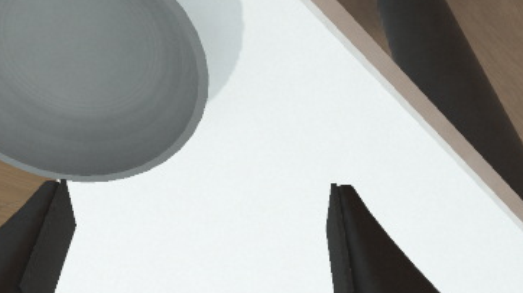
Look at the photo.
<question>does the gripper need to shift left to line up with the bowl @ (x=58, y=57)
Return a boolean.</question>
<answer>true</answer>
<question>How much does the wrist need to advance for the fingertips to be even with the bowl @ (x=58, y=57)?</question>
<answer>approx. 0.075 m</answer>
